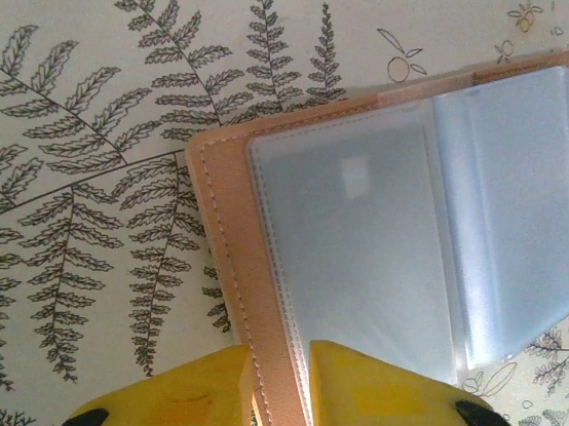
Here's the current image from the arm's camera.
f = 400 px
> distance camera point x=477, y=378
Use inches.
6.1
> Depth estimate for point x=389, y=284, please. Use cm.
12.2
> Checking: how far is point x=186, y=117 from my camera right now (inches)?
3.9
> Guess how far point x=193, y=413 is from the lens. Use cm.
6.9
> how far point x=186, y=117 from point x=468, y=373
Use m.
0.137
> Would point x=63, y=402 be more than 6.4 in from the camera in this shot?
No.
